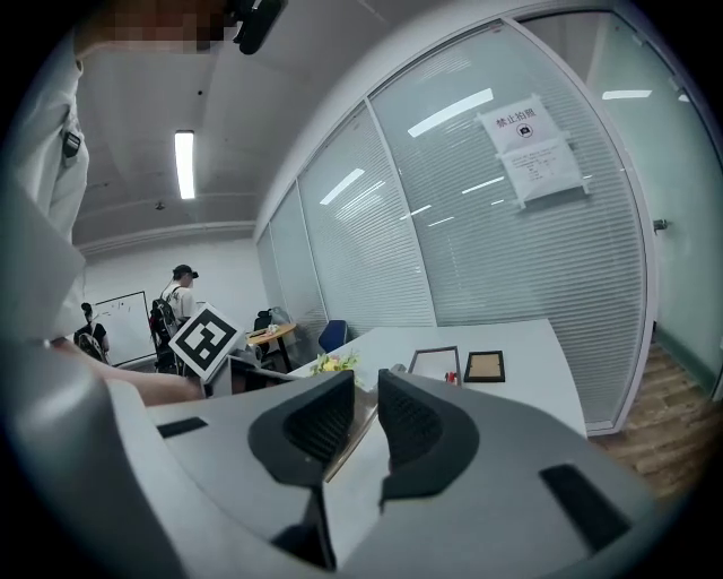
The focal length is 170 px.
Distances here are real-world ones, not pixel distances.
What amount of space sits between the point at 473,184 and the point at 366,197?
26.19 inches

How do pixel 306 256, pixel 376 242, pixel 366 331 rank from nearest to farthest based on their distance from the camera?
pixel 376 242
pixel 366 331
pixel 306 256

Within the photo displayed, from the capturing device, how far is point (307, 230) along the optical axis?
64.72 inches

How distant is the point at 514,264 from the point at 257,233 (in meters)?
3.766

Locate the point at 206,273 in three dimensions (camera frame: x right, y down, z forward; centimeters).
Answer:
(-316.3, -31.6, 266.3)

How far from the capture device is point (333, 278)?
1.487 metres

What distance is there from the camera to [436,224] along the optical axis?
81.3cm

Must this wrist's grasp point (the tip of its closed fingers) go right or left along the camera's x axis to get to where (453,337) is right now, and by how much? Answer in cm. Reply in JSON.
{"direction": "right", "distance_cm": 39.8}

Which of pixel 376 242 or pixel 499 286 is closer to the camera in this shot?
pixel 499 286

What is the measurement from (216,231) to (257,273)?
1.197 meters

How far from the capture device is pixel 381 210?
1.015m

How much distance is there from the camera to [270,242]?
97.32 inches

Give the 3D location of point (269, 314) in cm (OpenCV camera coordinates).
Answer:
(-190.4, 51.3, 310.7)

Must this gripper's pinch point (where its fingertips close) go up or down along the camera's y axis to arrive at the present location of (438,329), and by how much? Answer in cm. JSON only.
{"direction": "down", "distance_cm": 15.9}

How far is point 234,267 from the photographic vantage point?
2962 mm

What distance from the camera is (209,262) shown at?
2.711 meters

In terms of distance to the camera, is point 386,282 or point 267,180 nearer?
point 386,282

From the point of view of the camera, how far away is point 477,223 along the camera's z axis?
0.680 metres

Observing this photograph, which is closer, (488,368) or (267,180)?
(488,368)

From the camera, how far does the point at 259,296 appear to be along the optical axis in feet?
10.404

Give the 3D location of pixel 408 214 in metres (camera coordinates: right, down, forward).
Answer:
(0.236, -0.414, 0.888)

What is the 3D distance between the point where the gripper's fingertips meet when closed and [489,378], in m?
0.460

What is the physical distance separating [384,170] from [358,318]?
1074mm

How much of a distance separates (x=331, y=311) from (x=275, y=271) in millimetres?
1528

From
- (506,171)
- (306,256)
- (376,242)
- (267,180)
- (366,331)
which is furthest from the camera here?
(267,180)

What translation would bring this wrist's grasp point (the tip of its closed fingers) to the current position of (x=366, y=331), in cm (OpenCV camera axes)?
(1.4, 28.6, 121.9)

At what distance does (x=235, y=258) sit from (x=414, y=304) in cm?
363.6
